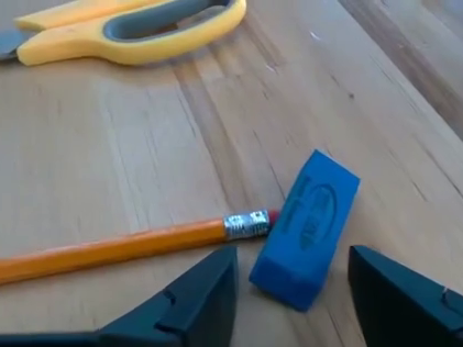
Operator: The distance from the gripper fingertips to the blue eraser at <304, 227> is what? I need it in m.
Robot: 0.010 m
